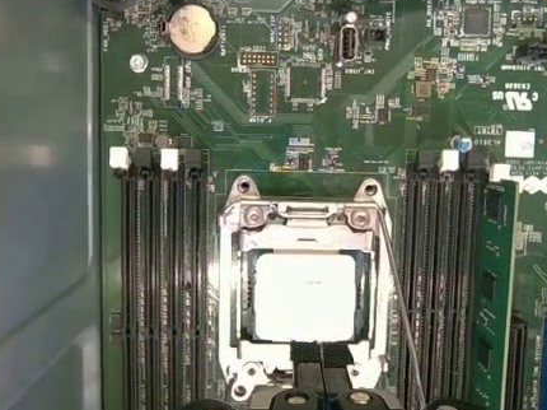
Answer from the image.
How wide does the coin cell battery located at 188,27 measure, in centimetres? 2.0 centimetres
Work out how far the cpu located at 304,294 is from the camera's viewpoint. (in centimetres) 22.2 centimetres
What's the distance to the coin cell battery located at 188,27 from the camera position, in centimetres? 21.3 centimetres
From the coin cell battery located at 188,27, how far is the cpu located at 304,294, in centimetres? 12.6 centimetres
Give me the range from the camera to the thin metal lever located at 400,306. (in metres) 0.230 metres
